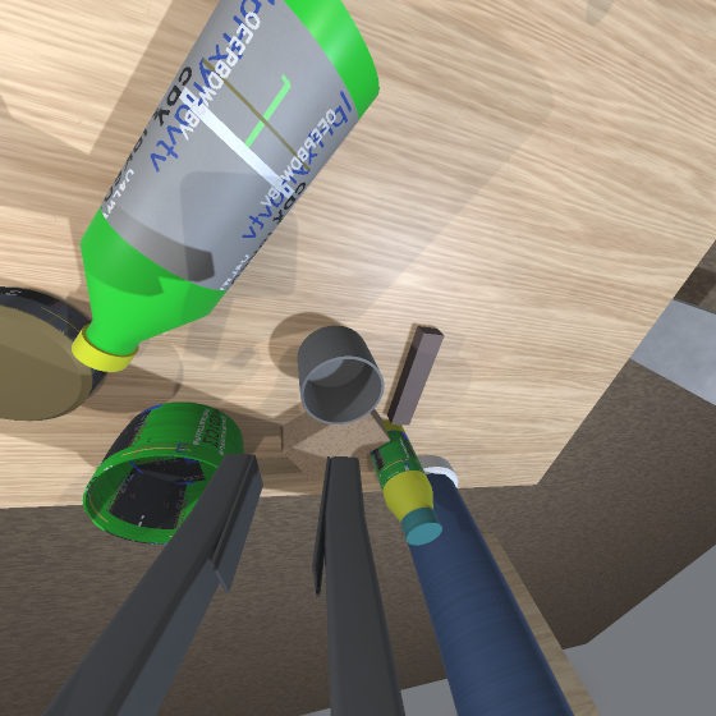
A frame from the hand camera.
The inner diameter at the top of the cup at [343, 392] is 5.8 centimeters.
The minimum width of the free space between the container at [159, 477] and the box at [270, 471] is 1.4 centimeters.
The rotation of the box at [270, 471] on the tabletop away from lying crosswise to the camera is 9°.
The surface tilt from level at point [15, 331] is 0°.
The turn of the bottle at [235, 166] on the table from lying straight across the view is 46°.
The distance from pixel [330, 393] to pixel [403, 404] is 7.4 centimeters.
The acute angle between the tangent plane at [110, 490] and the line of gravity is 2°.
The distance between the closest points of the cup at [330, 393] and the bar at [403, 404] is 3.8 centimeters.
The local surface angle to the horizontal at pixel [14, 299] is 90°.
